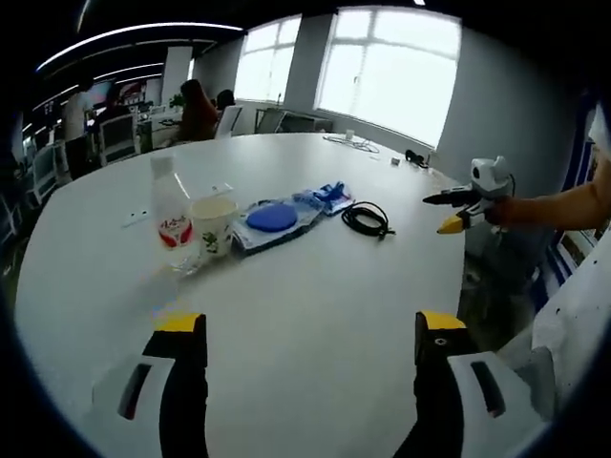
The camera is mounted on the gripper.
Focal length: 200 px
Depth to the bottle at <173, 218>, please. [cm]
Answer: It's 19.6 cm away.
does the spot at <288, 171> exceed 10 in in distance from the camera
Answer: yes
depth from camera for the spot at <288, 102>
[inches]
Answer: Depth: 109.0 in.
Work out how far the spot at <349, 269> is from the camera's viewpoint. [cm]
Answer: The spot at <349, 269> sits about 33.7 cm away.
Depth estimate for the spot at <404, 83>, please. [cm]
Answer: 168.6 cm.
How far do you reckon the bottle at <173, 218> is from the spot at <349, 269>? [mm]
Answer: 281 mm
